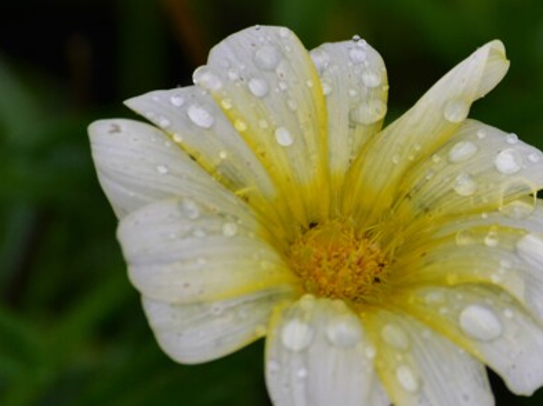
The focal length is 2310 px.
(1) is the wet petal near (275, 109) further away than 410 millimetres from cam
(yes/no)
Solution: no
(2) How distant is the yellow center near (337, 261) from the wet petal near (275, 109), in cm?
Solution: approximately 1.3 centimetres
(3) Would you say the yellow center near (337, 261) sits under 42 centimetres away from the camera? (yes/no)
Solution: yes
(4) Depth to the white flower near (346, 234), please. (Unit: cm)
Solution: approximately 19.0 centimetres
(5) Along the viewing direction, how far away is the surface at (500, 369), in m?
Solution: approximately 0.176 metres
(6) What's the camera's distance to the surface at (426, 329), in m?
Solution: approximately 0.180 metres
